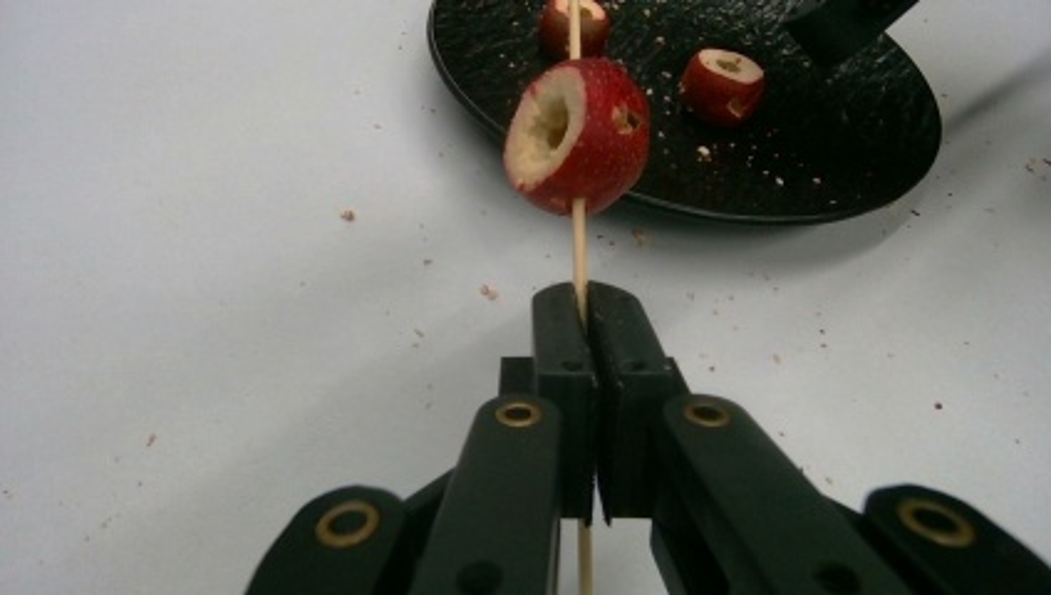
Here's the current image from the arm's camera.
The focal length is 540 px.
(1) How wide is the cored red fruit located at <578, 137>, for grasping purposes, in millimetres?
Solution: Around 26 millimetres
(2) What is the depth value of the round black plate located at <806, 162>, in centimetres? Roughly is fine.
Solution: Around 20 centimetres
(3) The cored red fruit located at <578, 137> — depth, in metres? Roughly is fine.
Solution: Around 0.09 metres
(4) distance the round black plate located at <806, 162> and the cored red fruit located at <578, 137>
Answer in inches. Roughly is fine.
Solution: Around 6 inches
